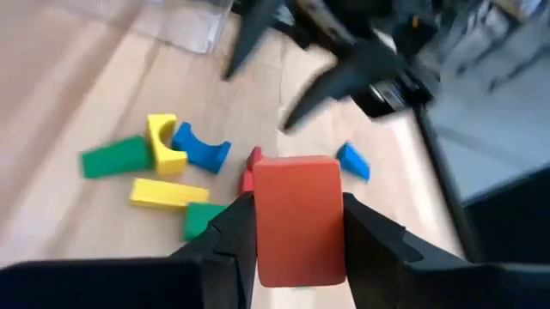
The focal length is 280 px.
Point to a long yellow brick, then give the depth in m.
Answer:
(168, 193), 0.275 m

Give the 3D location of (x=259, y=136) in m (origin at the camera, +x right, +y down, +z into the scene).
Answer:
(-0.024, -0.027, 0.383)

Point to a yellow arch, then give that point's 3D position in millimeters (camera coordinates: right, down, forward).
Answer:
(163, 141), at (-123, -16, 300)

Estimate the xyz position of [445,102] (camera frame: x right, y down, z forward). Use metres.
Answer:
(1.608, -0.508, 2.652)

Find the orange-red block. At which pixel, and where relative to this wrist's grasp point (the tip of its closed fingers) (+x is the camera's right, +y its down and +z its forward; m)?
[299,218], offset (-0.003, 0.002, -0.018)

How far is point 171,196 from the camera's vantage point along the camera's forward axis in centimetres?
27.5

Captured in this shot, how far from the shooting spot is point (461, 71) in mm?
3287

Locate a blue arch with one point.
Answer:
(199, 149)

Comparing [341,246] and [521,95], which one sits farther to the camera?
[521,95]

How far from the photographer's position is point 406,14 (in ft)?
0.592

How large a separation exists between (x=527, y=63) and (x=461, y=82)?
938 mm

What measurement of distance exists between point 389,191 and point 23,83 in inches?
18.85

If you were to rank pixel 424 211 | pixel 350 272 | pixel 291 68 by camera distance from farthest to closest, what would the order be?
pixel 291 68 → pixel 424 211 → pixel 350 272

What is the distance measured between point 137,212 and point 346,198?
0.770 feet

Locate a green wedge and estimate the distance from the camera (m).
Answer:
(115,158), 0.276 m

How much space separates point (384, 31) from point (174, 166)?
9.01 inches

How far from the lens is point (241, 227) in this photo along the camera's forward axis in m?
0.075

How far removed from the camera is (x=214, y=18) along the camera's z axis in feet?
1.613

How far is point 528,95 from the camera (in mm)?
3174

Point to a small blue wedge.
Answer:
[352,160]

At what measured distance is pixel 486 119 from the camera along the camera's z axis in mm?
2800

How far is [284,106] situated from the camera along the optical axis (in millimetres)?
437

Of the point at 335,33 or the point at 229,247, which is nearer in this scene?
the point at 229,247
